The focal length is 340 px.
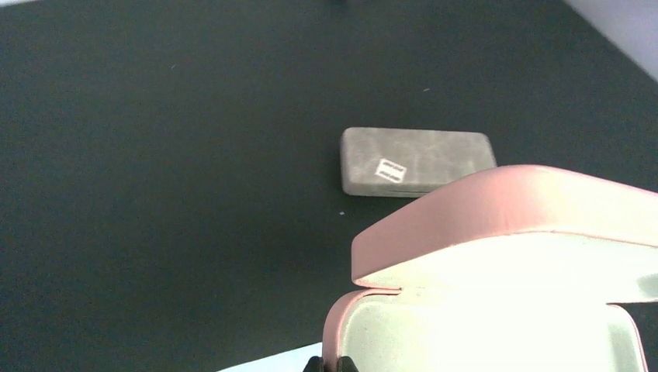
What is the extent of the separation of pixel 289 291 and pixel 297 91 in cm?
22.9

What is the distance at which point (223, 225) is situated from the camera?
318 millimetres

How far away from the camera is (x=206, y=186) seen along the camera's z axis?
332 mm

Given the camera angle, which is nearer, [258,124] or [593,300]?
[593,300]

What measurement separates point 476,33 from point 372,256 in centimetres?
51.9

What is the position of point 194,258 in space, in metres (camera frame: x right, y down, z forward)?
(-0.123, 0.063, 0.301)

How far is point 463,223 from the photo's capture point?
0.063 meters

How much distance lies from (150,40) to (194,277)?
0.965 feet

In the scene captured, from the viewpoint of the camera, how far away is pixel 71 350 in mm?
259

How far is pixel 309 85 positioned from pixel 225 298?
0.843 feet

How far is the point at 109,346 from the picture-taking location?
0.263 meters

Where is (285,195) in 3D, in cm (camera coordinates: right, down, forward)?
(-4.7, 0.7, 34.0)

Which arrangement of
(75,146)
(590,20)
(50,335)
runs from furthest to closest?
(590,20) → (75,146) → (50,335)

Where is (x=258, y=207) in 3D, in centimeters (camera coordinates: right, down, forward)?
(-7.2, 1.8, 33.1)

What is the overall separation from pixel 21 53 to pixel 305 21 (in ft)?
1.075

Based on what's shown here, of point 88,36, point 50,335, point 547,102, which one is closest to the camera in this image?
point 50,335

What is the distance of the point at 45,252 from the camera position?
0.286 meters

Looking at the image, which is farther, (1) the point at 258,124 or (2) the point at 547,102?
(2) the point at 547,102

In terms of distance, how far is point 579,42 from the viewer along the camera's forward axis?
52.4cm

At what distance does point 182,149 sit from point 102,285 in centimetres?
14.3

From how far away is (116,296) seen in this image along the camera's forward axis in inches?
10.99

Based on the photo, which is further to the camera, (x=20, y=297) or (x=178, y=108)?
(x=178, y=108)

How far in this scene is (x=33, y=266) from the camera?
0.280 meters
